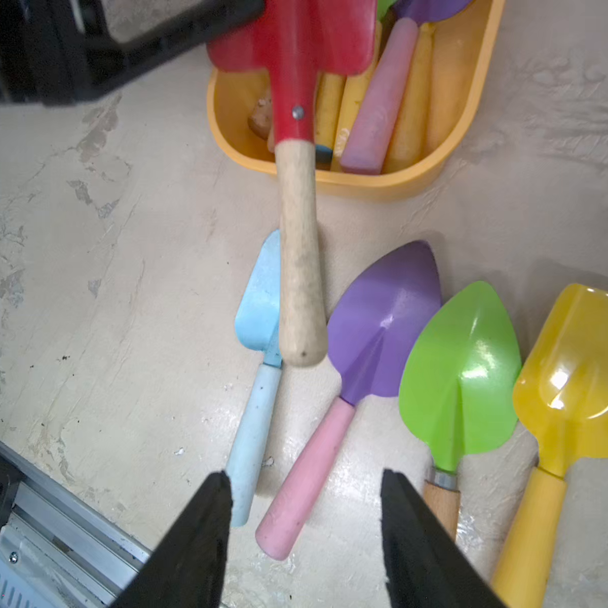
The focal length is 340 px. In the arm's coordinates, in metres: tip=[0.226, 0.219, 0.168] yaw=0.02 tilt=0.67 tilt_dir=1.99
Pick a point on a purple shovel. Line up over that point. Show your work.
Purple shovel: at (388, 305)
Where the gripper would land: (370, 409)
Offset right in the image ≈ 0.015 m
Offset up in the image ≈ 0.069 m
Image right, in the arm's axes = (cos(yaw), sin(yaw)) = (cos(0.02), sin(0.02)) = (1.000, 0.020)
Image up, in the arm's axes = (-sin(yaw), cos(yaw)) = (-0.020, 1.000)
Move = offset right × image right + offset up × image up = 0.015 × (1.000, 0.020) + 0.069 × (-0.020, 1.000) = (0.014, 0.069) m
Goal = tip + move = (0.226, 0.219) + (0.014, 0.069) = (0.240, 0.288) m
Length of the move = √(0.014² + 0.069²) = 0.070 m
Lined up already (within 0.02 m)? 0.070 ≥ 0.02, so no
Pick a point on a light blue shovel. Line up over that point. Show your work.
Light blue shovel: at (257, 317)
Where the gripper would land: (370, 409)
Offset right in the image ≈ -0.086 m
Offset up in the image ≈ 0.063 m
Image right, in the arm's axes = (cos(yaw), sin(yaw)) = (cos(0.02), sin(0.02)) = (1.000, 0.020)
Image up, in the arm's axes = (-sin(yaw), cos(yaw)) = (-0.020, 1.000)
Move = offset right × image right + offset up × image up = -0.086 × (1.000, 0.020) + 0.063 × (-0.020, 1.000) = (-0.087, 0.061) m
Goal = tip + move = (0.226, 0.219) + (-0.087, 0.061) = (0.139, 0.280) m
Length of the move = √((-0.087)² + 0.061²) = 0.106 m
Lined up already (within 0.02 m)? 0.106 ≥ 0.02, so no
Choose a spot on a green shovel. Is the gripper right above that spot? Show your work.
Green shovel: at (463, 366)
Where the gripper would land: (370, 409)
Offset right in the image ≈ 0.063 m
Offset up in the image ≈ 0.030 m
Image right, in the arm's axes = (cos(yaw), sin(yaw)) = (cos(0.02), sin(0.02)) = (1.000, 0.020)
Image up, in the arm's axes = (-sin(yaw), cos(yaw)) = (-0.020, 1.000)
Move = offset right × image right + offset up × image up = 0.063 × (1.000, 0.020) + 0.030 × (-0.020, 1.000) = (0.062, 0.031) m
Goal = tip + move = (0.226, 0.219) + (0.062, 0.031) = (0.288, 0.250) m
Length of the move = √(0.062² + 0.031²) = 0.069 m
Lined up (within 0.02 m)? 0.069 ≥ 0.02, so no
